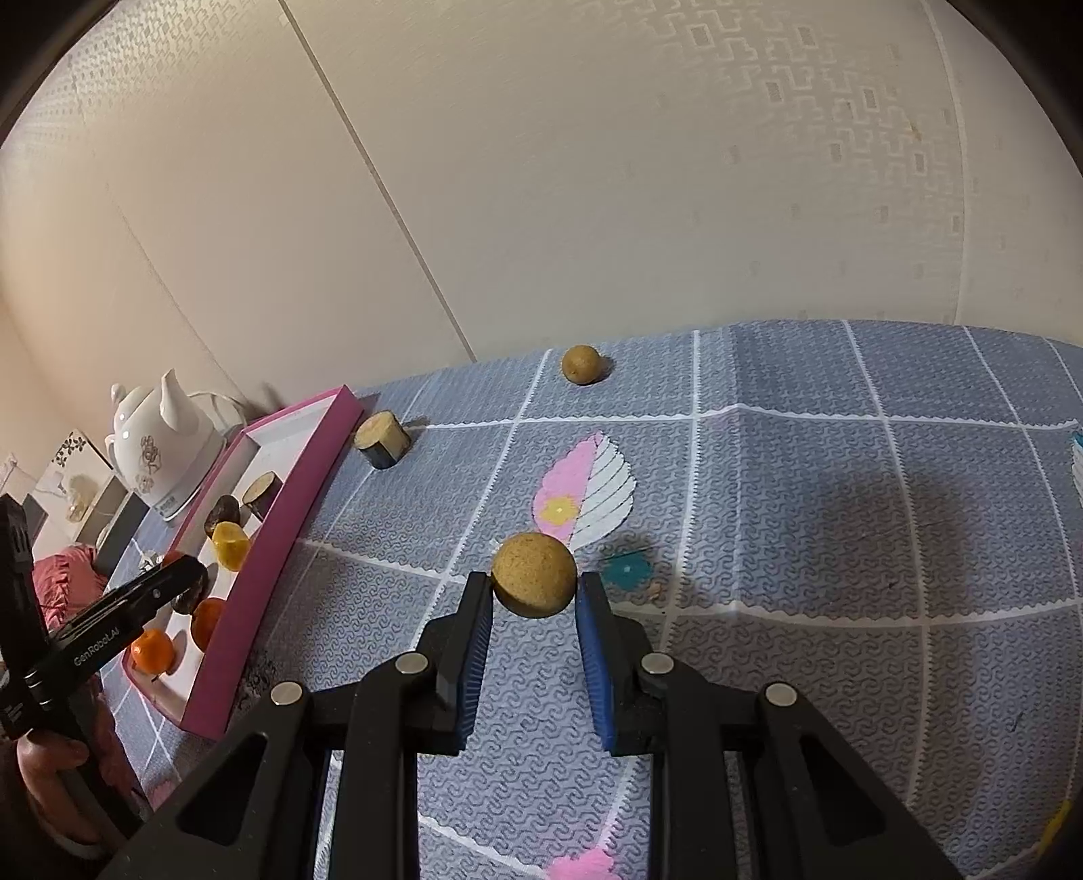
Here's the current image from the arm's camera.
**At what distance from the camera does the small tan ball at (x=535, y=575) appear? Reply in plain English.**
Along the camera's viewing axis, the small tan ball at (x=535, y=575) is 114 mm out.

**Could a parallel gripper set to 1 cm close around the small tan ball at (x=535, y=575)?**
No

